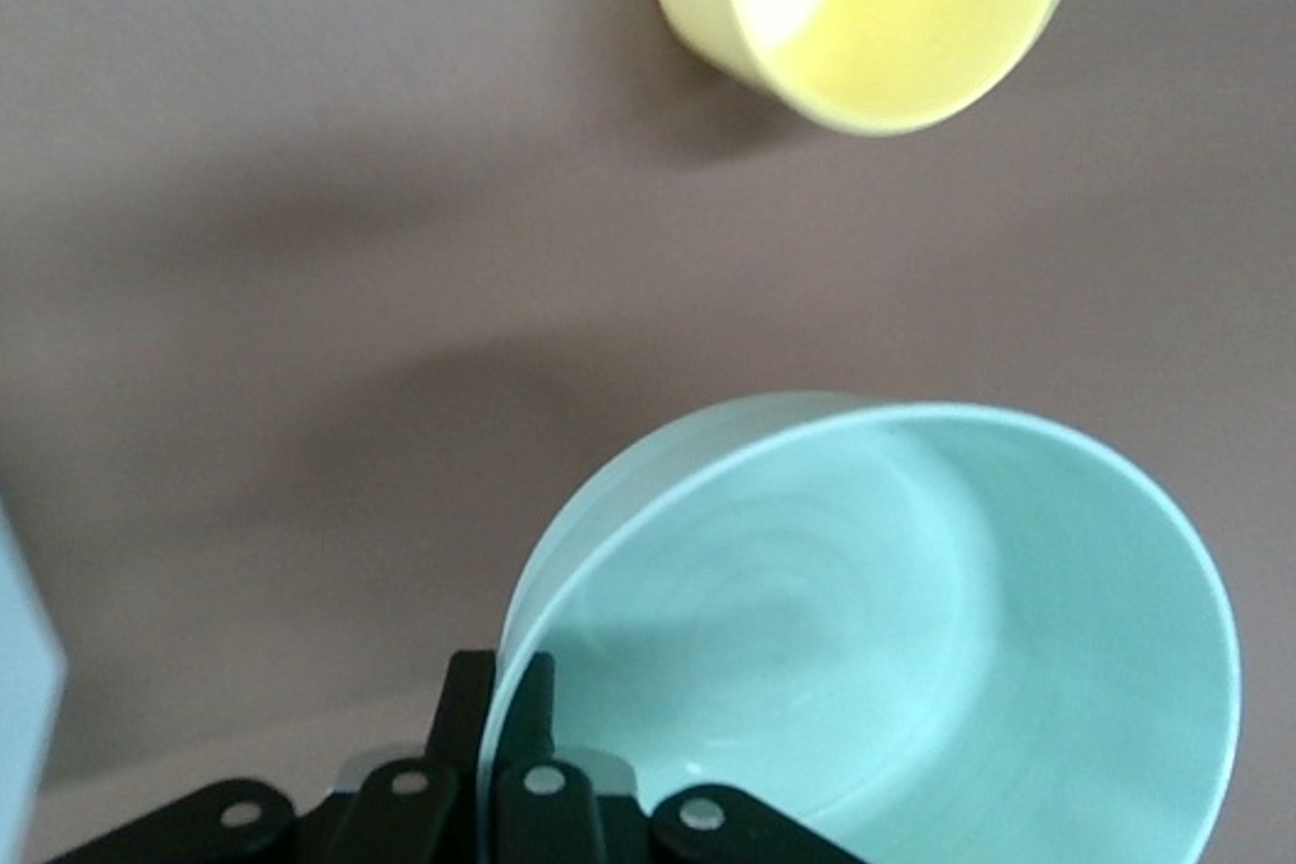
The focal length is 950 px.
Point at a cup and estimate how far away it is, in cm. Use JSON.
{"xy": [926, 624], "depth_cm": 19.1}
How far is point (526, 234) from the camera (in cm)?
26.7
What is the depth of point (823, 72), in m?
0.244
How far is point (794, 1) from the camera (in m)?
0.251
